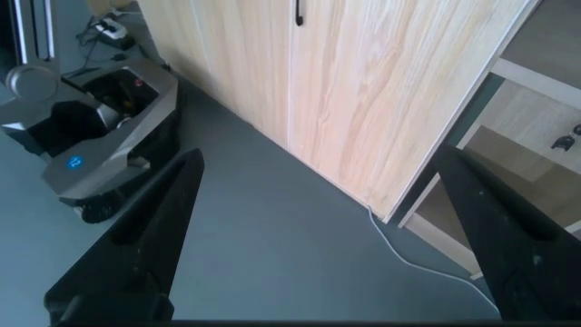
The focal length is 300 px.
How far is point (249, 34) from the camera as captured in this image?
0.84m

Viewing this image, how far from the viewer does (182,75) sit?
1.28m

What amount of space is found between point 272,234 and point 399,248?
0.45 meters

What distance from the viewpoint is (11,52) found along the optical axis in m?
0.72

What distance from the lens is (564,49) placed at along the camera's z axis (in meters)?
0.52

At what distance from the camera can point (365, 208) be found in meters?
1.13

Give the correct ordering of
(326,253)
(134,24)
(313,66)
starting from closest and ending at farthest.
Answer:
(313,66)
(326,253)
(134,24)

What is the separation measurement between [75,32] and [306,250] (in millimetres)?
1703

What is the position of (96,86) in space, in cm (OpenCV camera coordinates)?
(-69.5, -31.7, 104.8)

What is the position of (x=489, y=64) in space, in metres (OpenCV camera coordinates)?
(0.340, -0.193, 0.517)

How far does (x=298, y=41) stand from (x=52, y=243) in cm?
99.7

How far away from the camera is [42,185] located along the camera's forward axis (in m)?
1.08

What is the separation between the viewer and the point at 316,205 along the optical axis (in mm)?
1121

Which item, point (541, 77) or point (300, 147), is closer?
point (541, 77)

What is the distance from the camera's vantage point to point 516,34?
506 millimetres

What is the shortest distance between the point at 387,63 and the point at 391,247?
0.66m

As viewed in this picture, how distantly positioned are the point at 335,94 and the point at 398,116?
173 millimetres

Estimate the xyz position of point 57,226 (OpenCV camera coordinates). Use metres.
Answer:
(-0.793, 0.168, 1.003)

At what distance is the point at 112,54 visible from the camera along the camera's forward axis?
1.47 m

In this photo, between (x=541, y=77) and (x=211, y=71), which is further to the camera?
(x=211, y=71)

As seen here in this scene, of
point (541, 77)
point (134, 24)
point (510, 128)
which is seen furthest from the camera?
point (134, 24)

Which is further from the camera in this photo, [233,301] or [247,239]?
[247,239]

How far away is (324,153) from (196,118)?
0.66 m
